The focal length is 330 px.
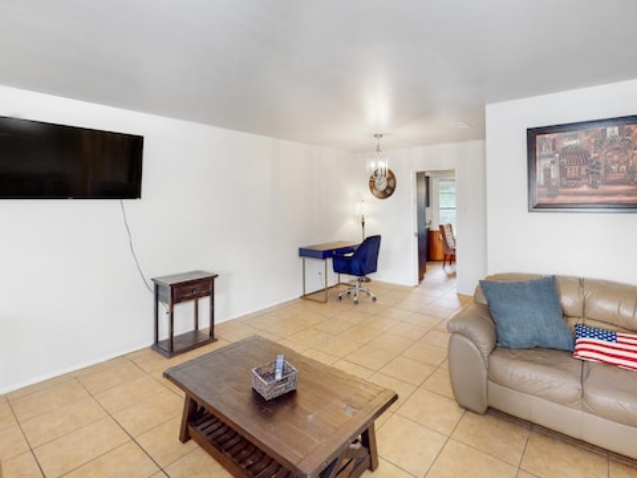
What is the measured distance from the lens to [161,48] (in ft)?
6.96

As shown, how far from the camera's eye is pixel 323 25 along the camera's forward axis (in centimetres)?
177

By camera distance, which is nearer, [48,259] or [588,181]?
[588,181]

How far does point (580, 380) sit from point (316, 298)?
377 centimetres

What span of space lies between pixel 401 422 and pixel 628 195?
2426 millimetres

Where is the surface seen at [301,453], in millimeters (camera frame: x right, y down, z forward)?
(-58, 875, 1361)

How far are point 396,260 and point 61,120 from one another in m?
4.75

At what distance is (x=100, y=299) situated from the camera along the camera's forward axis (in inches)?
133

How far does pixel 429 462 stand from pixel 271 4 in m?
2.56

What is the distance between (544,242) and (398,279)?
3202mm

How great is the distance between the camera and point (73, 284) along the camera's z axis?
3.23m

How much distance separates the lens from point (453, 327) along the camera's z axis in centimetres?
222

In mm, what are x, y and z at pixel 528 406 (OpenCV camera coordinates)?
(1319, 1048, 1930)

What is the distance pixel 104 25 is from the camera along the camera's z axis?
74.2 inches

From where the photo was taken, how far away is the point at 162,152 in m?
3.73

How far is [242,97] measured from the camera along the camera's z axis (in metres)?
3.01

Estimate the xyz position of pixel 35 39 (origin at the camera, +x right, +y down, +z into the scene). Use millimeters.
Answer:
(-1601, -1143, 2075)

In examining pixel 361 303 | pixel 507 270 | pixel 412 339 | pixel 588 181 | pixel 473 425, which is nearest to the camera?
pixel 473 425

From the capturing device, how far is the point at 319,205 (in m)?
5.50

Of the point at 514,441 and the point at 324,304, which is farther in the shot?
the point at 324,304

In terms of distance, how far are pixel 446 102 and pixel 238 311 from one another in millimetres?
3482

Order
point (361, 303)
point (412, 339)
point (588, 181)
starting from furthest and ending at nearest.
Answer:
point (361, 303), point (412, 339), point (588, 181)

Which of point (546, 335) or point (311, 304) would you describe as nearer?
point (546, 335)
